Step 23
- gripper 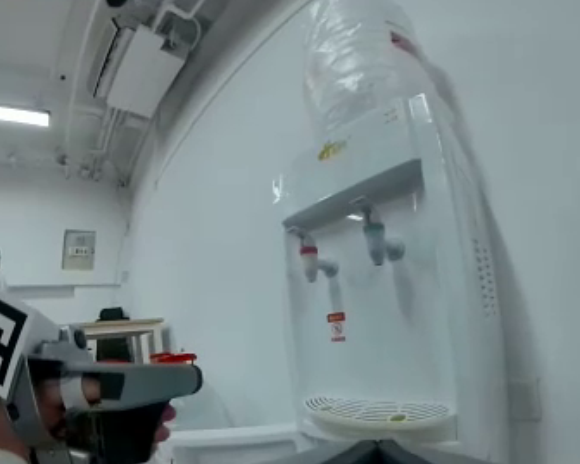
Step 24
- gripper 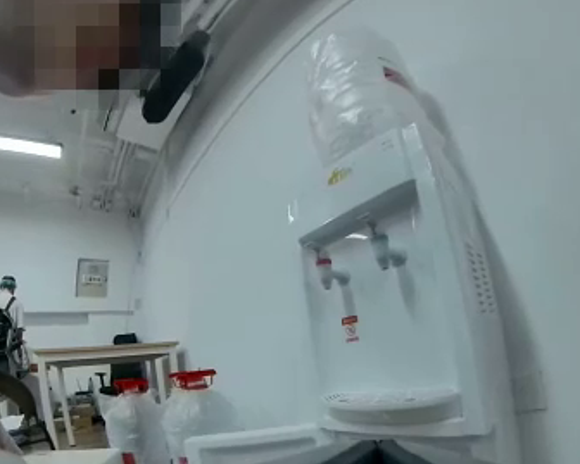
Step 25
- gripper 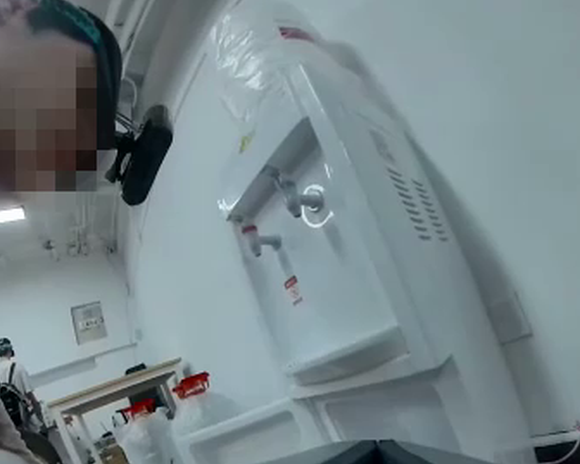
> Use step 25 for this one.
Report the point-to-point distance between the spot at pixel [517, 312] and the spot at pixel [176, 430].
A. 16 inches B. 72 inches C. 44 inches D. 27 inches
C
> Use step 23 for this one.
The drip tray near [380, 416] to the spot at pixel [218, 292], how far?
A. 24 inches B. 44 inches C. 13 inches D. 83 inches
B
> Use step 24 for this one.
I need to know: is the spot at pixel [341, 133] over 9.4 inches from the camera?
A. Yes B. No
A
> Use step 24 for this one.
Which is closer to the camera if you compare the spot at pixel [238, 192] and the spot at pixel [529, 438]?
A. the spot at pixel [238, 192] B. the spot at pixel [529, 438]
B
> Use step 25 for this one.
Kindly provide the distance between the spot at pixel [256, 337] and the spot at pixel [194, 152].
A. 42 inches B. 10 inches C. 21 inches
A
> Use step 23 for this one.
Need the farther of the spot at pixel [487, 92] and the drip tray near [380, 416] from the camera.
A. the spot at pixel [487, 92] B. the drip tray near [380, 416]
A
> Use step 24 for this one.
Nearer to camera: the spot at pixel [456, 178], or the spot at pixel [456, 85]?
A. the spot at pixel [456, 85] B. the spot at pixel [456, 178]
B
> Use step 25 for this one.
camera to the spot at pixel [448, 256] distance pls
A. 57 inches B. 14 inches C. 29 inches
B
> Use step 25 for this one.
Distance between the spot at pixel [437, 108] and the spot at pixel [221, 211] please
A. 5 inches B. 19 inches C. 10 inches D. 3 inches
B
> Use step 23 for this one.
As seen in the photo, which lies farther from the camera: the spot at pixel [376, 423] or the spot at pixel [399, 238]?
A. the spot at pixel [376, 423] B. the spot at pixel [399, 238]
B
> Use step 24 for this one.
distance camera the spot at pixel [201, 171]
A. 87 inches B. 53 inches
A
